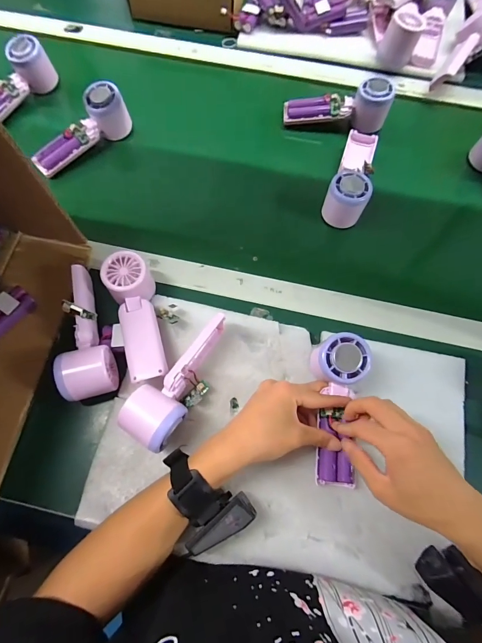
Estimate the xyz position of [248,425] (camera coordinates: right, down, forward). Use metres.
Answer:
(0.007, 0.102, 0.308)

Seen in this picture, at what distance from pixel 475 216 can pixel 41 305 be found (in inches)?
26.56

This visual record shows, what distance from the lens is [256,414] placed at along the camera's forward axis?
31.0 cm

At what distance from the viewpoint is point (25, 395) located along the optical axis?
0.376 metres

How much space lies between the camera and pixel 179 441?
14.11 inches

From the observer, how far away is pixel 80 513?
13.13 inches

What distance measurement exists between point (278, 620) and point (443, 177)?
68.9cm

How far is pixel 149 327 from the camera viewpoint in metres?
0.381

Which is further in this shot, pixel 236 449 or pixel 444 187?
pixel 444 187

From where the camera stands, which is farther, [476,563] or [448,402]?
[448,402]

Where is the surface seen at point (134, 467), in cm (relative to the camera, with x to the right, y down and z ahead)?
(-12.0, 16.5, 34.9)

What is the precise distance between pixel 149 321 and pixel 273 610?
0.301m

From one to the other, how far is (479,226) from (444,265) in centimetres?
8.7

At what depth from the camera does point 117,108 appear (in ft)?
1.711

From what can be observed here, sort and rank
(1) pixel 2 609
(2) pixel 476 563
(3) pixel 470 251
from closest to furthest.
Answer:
(1) pixel 2 609 < (2) pixel 476 563 < (3) pixel 470 251

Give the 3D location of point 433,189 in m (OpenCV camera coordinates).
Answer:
(0.348, -0.234, 0.623)

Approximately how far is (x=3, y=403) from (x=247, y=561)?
12.87 inches

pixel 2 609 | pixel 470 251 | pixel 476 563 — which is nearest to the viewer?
pixel 2 609

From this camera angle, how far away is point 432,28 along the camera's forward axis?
2.044 feet

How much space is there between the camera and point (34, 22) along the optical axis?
2.152 ft

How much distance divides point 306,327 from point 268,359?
0.228 feet

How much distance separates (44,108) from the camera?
613mm
